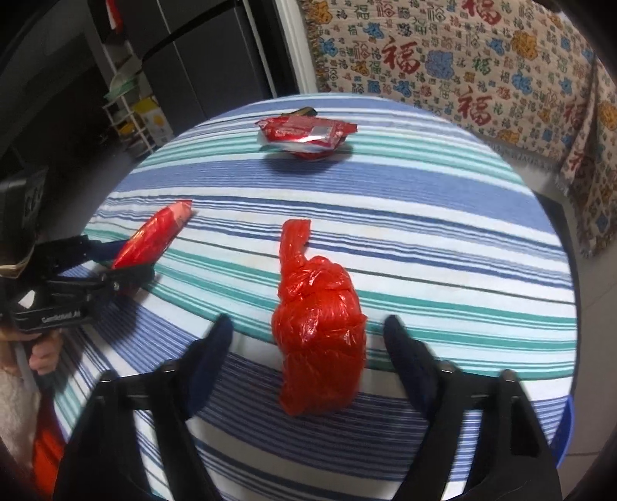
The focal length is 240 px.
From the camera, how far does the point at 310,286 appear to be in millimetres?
119

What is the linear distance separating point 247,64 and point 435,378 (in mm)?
1017

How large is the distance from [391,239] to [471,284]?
0.069 m

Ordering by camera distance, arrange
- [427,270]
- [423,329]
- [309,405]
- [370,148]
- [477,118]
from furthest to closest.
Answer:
[477,118] → [370,148] → [427,270] → [423,329] → [309,405]

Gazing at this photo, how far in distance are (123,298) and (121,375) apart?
7.9 cm

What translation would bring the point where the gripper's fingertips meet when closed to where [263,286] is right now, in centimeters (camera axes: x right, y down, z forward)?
(-3.1, -1.4, 3.5)

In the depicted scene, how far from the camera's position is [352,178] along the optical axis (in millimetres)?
212

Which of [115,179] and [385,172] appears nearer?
[385,172]

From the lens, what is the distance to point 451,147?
0.223m

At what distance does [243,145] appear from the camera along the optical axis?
29.2 centimetres

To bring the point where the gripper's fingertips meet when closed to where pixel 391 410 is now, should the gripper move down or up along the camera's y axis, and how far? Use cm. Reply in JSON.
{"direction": "down", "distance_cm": 4.9}

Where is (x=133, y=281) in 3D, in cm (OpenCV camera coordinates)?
(-14.5, 2.3, 15.9)

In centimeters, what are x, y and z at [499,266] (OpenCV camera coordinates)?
(14.5, 0.9, 13.5)

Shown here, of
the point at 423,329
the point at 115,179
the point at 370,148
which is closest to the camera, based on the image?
the point at 423,329

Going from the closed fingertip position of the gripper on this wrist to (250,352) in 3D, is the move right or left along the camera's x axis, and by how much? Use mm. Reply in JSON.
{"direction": "left", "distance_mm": 37}

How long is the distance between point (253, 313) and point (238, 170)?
0.569ft

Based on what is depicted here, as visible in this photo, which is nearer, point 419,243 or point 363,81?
point 419,243

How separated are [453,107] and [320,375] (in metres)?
0.824

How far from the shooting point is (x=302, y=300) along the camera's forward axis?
0.115 m

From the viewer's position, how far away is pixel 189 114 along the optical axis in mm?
1048

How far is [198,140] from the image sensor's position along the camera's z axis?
1.136 ft

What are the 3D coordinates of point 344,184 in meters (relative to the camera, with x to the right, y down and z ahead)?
(0.034, -0.064, 0.209)

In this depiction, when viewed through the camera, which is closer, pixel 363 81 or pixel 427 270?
pixel 427 270

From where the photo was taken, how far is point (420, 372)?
0.227 ft

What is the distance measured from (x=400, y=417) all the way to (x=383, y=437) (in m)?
0.015

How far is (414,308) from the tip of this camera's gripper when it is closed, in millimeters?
67

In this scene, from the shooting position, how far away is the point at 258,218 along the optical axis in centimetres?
20.3
